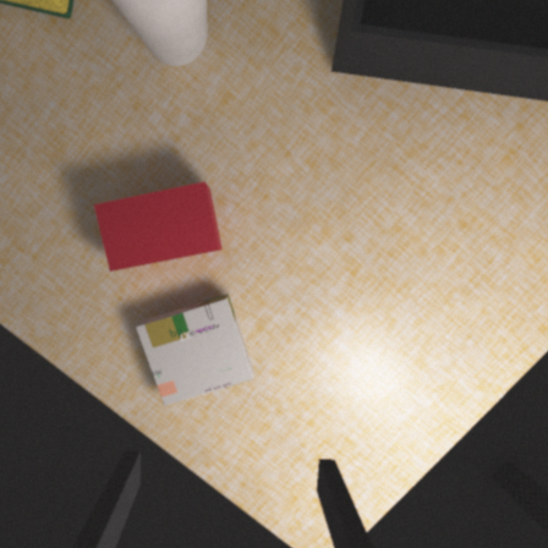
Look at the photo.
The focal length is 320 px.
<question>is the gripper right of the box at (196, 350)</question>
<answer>yep</answer>
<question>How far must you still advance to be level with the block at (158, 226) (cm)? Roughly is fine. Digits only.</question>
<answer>18</answer>
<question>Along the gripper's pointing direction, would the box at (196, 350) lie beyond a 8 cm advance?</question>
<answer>yep</answer>
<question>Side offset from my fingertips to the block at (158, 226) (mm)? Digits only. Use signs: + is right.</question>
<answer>-62</answer>
